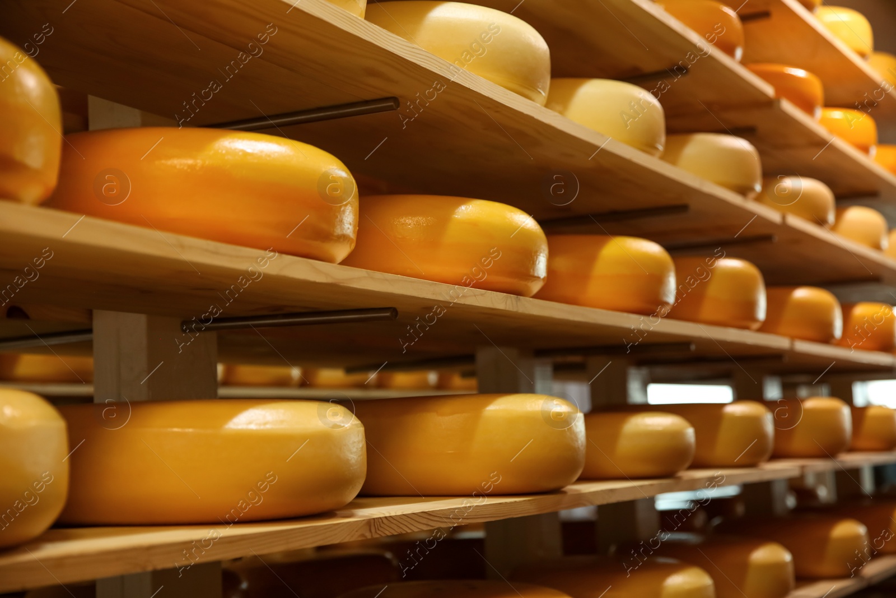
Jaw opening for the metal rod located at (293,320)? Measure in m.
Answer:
0.014 metres
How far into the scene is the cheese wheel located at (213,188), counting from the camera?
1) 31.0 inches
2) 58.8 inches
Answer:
2
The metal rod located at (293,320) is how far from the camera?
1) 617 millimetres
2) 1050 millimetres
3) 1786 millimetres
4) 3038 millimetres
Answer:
3
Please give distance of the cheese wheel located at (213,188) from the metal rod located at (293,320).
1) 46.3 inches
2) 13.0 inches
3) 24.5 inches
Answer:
2
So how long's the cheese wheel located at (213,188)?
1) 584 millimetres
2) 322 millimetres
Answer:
2
